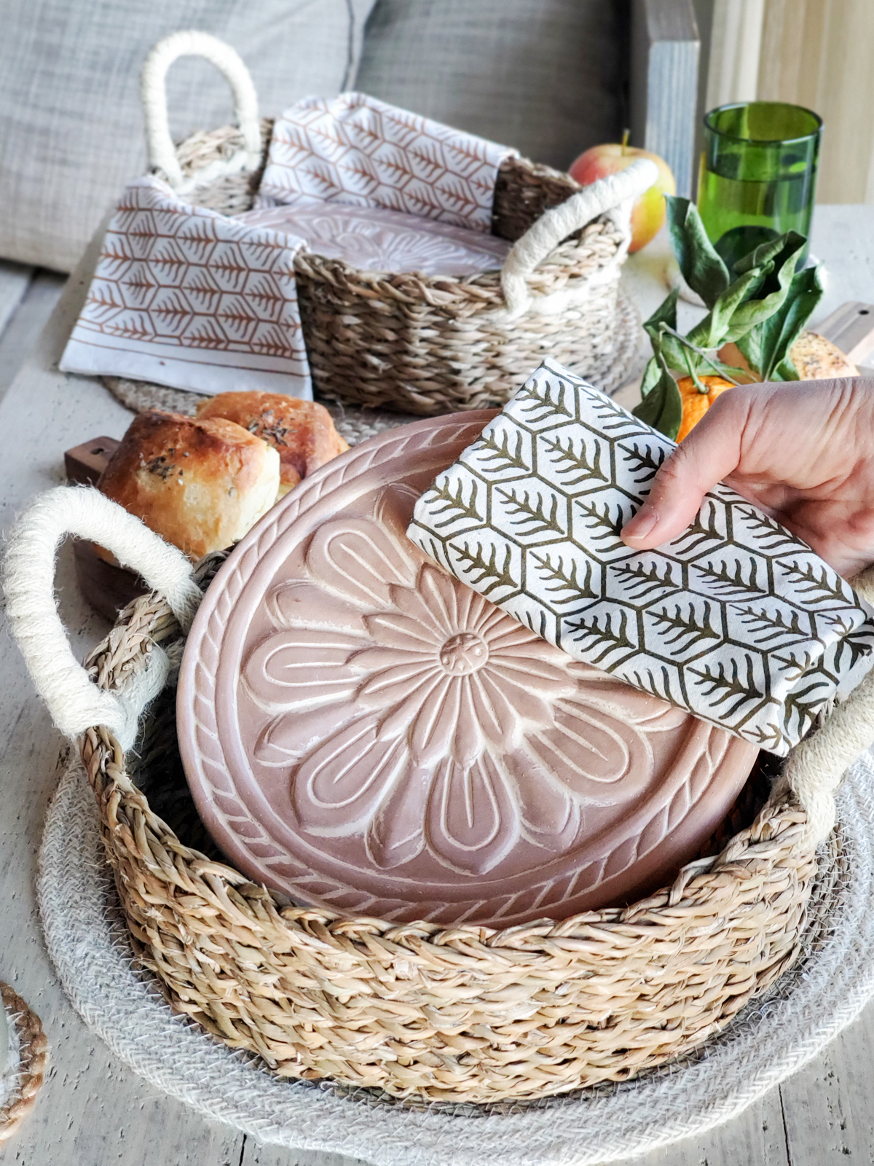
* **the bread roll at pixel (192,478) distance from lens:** 801 millimeters
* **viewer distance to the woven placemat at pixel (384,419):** 970 millimeters
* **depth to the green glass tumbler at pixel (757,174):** 995 millimeters
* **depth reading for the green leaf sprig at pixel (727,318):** 804 millimeters
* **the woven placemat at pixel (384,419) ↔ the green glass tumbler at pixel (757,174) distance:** 268 millimeters
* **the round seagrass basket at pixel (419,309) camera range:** 906 millimeters
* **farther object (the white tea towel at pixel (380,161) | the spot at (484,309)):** The white tea towel at pixel (380,161)
